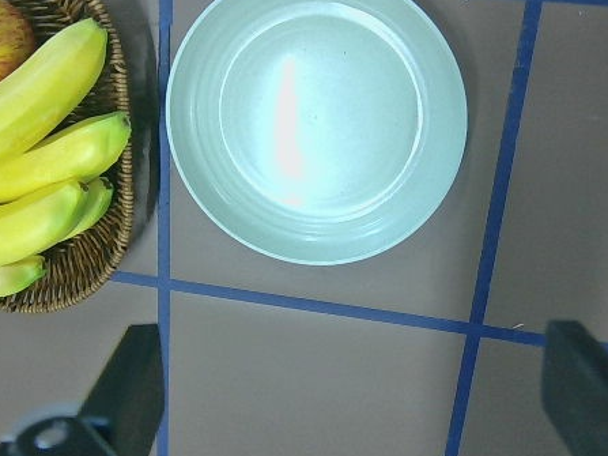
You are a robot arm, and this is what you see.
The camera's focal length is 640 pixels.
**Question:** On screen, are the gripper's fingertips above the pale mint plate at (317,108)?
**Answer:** No.

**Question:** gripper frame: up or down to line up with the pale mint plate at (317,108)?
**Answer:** In the end effector's frame, pointing straight at the pale mint plate at (317,108) requires the gripper to move up.

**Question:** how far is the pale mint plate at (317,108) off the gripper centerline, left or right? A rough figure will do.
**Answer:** The left/right displacement of the pale mint plate relative to the tool tip is 10 millimetres left.

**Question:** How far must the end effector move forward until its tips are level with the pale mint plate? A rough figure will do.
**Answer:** In the pointing direction, the distance still to close between the jaws and the pale mint plate is 277 millimetres.

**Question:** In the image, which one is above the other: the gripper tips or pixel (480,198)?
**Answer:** In the image, pixel (480,198) is above the gripper tips.

